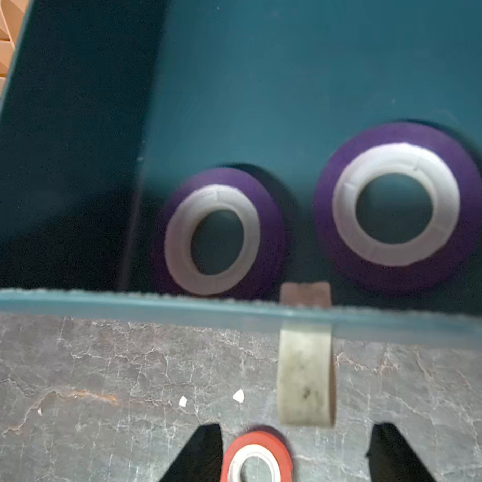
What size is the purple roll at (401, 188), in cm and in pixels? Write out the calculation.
Actual size ≈ 5.4 cm
Endpoints: (384, 292), (412, 123)
Size in pixels = √((412 − 384)² + (292 − 123)²) = 171 px
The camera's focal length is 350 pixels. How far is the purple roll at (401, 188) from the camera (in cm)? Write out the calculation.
Distance from the camera = focal length × actual size ÷ size in pixels = 350 × 5.4 ÷ 171 = 11.1 cm
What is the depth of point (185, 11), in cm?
16.4
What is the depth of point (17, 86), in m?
0.105
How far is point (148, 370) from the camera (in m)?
0.298
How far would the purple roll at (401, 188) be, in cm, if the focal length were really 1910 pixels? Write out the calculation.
Distance from the camera = focal length × actual size ÷ size in pixels = 1910 × 5.4 ÷ 171 = 60.3 cm
